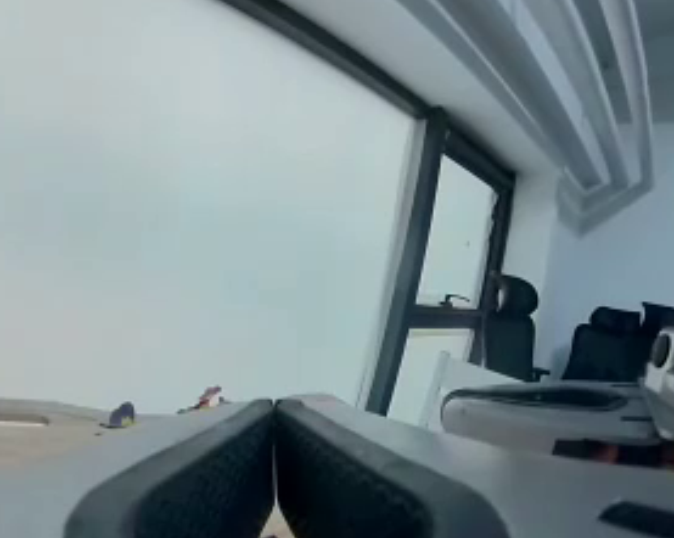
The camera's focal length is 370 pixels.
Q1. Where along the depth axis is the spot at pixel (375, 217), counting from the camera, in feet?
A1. Roughly 5 feet.

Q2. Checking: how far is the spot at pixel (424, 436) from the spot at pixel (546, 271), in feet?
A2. Roughly 7 feet.

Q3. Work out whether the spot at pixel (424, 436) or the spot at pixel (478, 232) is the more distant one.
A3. The spot at pixel (478, 232).

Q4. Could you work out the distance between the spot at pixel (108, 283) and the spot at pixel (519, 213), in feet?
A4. Roughly 7 feet.

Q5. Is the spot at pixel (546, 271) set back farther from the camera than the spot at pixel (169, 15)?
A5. Yes.

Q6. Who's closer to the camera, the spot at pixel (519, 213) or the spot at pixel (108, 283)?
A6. The spot at pixel (108, 283).

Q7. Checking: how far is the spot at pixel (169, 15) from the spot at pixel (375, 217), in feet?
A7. Roughly 3 feet.

